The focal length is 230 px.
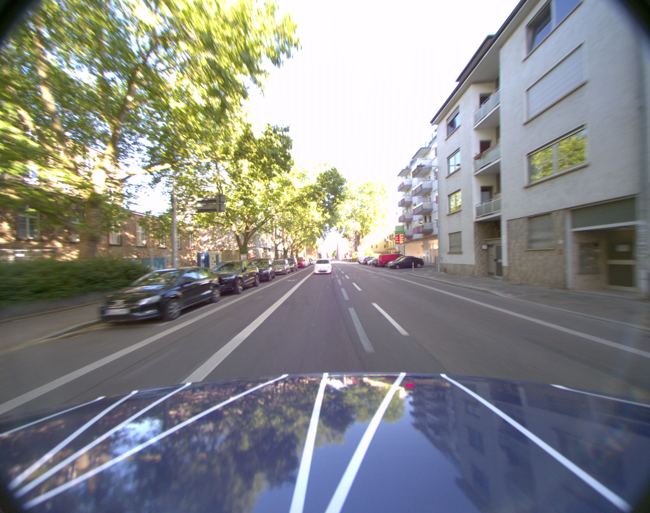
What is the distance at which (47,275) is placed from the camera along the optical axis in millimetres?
7246

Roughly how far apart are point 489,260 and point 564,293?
535cm

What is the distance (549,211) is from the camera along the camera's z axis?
9264 mm

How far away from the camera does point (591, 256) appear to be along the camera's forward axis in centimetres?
858

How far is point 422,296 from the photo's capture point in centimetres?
976

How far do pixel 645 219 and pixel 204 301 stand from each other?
13518 mm

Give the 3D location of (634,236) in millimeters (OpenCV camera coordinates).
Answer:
(10359, -749, 7662)

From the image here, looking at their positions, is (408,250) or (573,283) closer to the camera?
(573,283)

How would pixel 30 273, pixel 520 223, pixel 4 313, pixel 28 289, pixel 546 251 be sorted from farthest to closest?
pixel 520 223
pixel 546 251
pixel 30 273
pixel 28 289
pixel 4 313

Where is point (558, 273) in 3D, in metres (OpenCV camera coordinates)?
(9.14, 0.56, 9.00)

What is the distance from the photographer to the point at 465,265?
49.6ft

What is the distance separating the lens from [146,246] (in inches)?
1168

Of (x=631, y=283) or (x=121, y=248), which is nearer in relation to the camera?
(x=631, y=283)

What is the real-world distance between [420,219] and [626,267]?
28547 mm

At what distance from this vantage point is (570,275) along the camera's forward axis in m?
8.64

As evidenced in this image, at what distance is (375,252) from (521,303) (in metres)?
69.9

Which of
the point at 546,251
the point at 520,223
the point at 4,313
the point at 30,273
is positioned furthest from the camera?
the point at 520,223

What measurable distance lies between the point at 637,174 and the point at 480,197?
7.52 meters

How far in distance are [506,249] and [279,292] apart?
11.6 metres

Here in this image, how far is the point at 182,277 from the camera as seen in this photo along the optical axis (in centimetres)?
719

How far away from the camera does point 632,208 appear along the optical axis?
6.86 m

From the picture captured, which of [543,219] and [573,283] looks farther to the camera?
[543,219]

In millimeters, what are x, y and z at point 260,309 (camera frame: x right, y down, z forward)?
(-2231, 1720, 7791)
